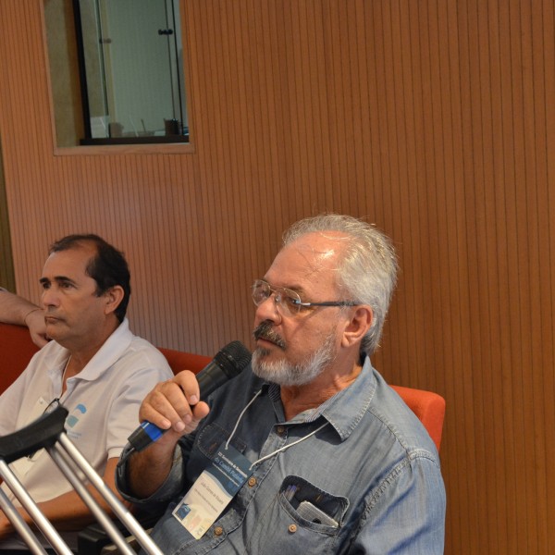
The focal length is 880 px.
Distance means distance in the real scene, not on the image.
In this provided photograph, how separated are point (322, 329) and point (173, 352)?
101 centimetres

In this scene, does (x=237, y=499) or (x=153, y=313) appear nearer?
(x=237, y=499)

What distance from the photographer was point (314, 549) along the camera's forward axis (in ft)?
6.05

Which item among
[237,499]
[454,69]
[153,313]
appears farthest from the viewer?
[153,313]

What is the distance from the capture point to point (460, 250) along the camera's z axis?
2.63m

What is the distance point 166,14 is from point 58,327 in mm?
1393

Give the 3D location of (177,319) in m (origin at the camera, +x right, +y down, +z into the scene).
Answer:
(-0.42, 0.17, 3.63)

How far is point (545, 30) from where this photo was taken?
234cm

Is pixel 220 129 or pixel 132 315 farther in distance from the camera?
pixel 132 315

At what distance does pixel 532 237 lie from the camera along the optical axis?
246 centimetres

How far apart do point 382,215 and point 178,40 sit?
1219 mm

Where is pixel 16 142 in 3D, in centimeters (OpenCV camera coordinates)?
(-124, -64, 418)

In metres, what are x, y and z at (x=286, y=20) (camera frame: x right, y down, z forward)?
(0.03, -0.86, 2.95)

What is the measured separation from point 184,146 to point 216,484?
1690mm

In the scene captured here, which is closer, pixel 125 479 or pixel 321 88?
pixel 125 479

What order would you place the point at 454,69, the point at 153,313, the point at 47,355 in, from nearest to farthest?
the point at 454,69 → the point at 47,355 → the point at 153,313

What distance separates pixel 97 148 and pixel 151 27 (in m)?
0.58

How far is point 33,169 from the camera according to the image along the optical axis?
13.5ft

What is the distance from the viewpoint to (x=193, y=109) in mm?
3332

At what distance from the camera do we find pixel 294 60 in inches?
116

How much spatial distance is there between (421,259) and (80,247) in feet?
3.70

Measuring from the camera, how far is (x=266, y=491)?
1979mm

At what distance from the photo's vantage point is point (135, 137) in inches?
146
